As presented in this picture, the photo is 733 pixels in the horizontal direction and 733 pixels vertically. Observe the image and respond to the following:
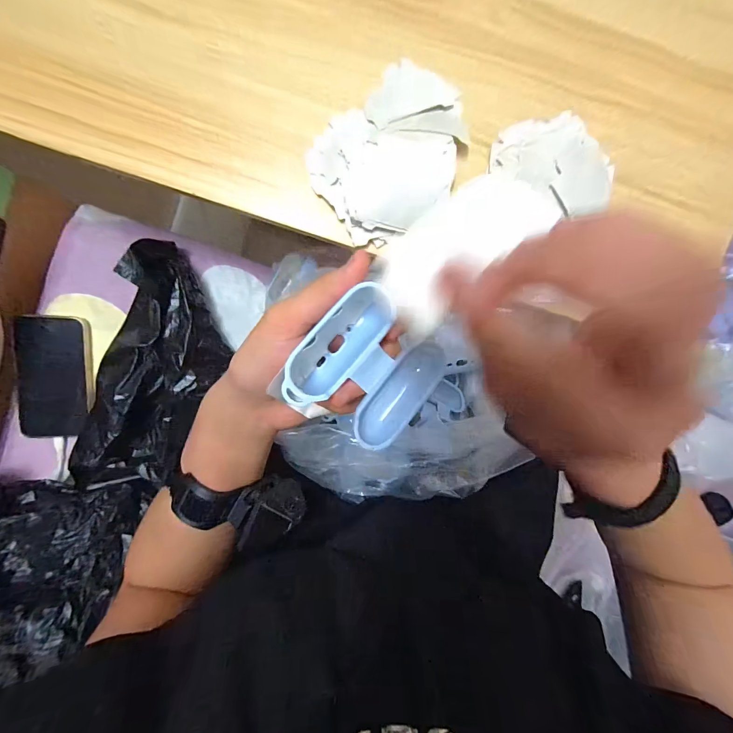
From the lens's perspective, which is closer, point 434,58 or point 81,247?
point 434,58

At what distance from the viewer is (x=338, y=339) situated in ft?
0.63

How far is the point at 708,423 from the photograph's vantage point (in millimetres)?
506

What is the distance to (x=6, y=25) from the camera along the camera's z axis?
25.6 cm

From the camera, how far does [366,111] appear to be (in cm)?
26.2

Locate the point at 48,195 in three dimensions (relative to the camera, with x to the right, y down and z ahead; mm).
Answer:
(-380, -204, 402)

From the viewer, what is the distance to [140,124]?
264 millimetres

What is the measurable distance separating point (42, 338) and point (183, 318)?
0.627ft

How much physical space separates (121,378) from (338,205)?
1.062 feet

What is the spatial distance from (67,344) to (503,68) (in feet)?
1.83

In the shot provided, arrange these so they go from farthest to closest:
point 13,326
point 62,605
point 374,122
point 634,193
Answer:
point 13,326
point 62,605
point 634,193
point 374,122

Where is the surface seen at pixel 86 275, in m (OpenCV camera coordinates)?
(-0.338, -0.110, 0.407)

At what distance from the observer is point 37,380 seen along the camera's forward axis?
1.365ft

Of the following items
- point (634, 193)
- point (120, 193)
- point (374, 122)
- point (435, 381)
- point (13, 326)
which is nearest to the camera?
point (435, 381)

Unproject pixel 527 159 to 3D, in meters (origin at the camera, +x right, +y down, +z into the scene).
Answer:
(0.126, -0.162, 0.263)

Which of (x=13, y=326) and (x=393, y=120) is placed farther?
(x=13, y=326)

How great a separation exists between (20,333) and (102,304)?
3.62 inches

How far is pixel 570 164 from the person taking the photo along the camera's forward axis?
25.8cm

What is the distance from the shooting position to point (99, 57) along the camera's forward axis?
0.26 m

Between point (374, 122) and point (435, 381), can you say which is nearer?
point (435, 381)

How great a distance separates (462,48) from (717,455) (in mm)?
641

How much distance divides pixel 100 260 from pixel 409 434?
415 millimetres

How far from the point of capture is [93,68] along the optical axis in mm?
261
